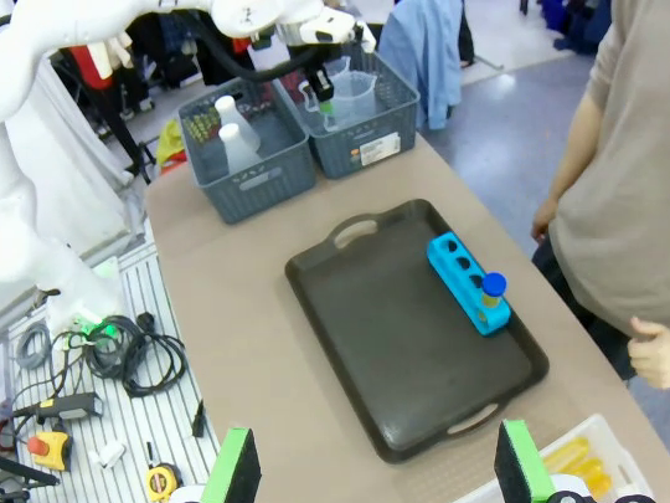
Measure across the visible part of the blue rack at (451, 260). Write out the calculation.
Real span ≈ 17.7 cm
Edge pixels: (436, 238), (500, 328)
Apparent span = sqrt((500 - 436)^2 + (328 - 238)^2) = 110 px
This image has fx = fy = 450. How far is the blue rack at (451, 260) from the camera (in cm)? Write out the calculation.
Depth = focal length * real span / apparent span = 450 * 17.7 / 110 = 72.4 cm
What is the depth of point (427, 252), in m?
0.77
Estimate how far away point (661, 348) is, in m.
0.51
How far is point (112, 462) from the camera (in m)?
0.77
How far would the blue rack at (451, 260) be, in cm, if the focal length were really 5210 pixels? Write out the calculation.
Depth = focal length * real span / apparent span = 5210 * 17.7 / 110 = 838.3 cm
